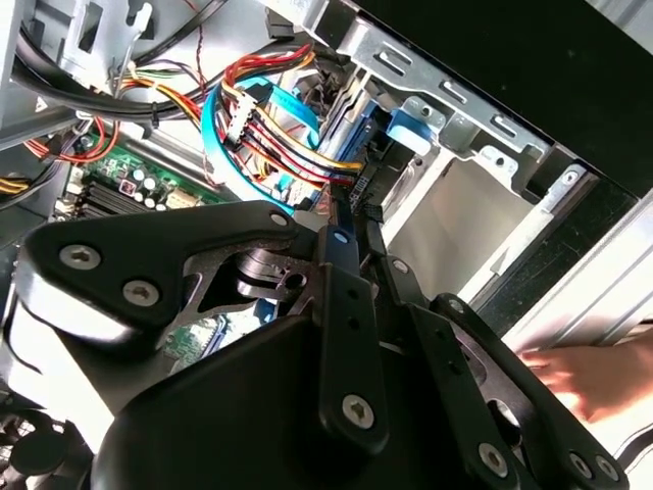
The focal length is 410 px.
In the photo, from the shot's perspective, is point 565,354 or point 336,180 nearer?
point 336,180

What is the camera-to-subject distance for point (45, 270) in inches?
2.55

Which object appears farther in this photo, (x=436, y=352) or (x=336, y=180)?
(x=336, y=180)

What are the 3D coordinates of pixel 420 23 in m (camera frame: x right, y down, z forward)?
(0.029, -0.066, 0.121)

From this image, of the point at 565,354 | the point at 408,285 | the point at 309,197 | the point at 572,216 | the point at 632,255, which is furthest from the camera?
the point at 565,354

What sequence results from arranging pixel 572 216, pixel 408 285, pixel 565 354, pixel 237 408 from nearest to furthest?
pixel 237 408, pixel 408 285, pixel 572 216, pixel 565 354

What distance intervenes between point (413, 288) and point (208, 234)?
0.205 ft

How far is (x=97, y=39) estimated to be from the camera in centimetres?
22.5

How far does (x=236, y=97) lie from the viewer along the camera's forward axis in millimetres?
159

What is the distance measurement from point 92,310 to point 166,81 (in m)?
0.26

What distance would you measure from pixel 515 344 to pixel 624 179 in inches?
11.77

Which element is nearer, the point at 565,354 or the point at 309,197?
the point at 309,197

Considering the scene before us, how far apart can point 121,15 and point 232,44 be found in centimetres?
7.4

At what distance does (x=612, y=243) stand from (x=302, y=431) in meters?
0.38

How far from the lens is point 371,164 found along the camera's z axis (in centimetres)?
16.2

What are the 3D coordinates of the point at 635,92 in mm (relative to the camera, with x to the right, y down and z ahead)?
(100, -49, 129)

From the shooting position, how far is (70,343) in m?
0.07

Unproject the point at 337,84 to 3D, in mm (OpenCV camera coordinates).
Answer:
(8, -101, 258)

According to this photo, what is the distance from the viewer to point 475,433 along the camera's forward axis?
7.0cm

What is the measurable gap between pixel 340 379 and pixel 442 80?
106 millimetres

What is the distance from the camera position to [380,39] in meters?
0.13

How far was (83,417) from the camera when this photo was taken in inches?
2.61

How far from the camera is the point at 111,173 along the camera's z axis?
1.000 ft
